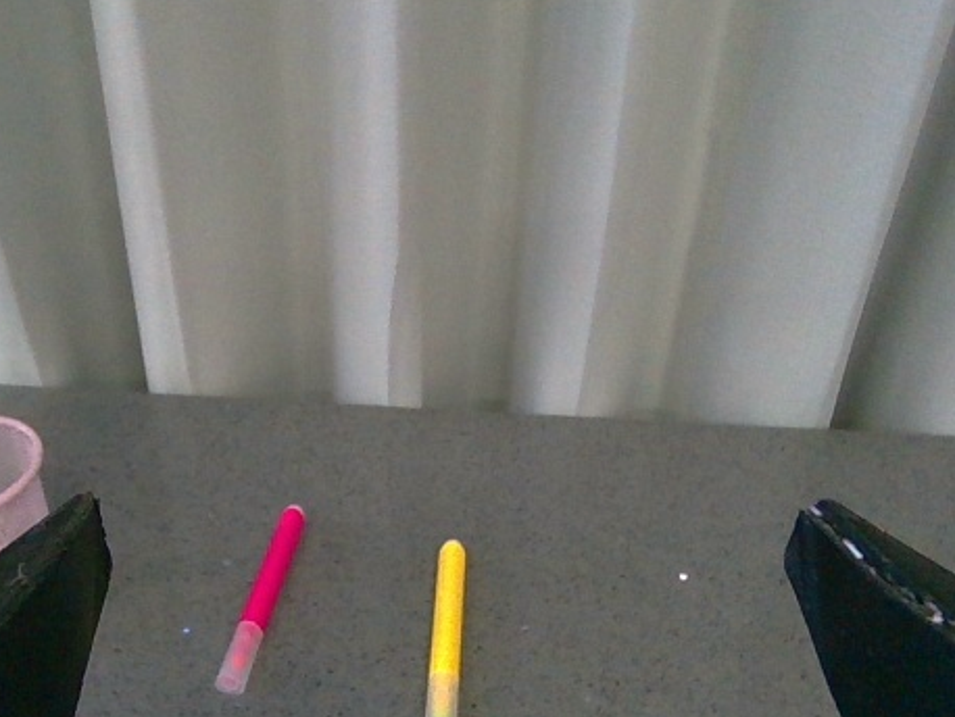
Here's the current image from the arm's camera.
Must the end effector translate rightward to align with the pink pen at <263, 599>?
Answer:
No.
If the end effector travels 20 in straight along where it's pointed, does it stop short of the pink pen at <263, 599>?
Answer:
No.
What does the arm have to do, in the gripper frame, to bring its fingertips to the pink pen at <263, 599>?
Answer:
Left 2.6 in, then down 11.3 in, then forward 9.8 in.
